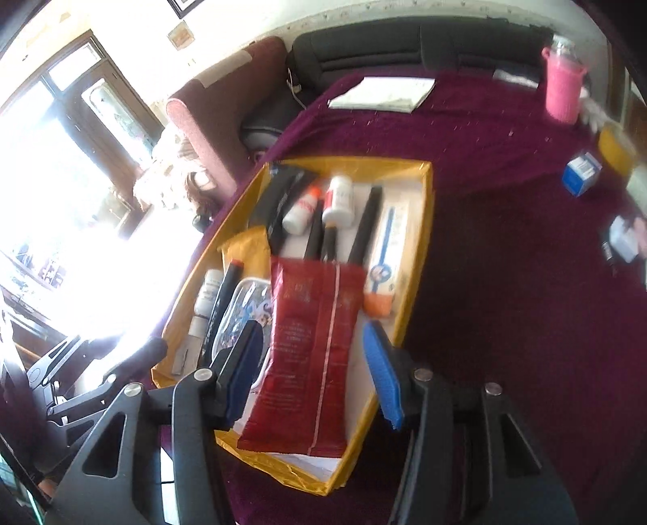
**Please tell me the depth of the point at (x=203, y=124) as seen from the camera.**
1.00 m.

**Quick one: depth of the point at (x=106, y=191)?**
2.04 m.

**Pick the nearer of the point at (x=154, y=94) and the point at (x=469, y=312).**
The point at (x=469, y=312).

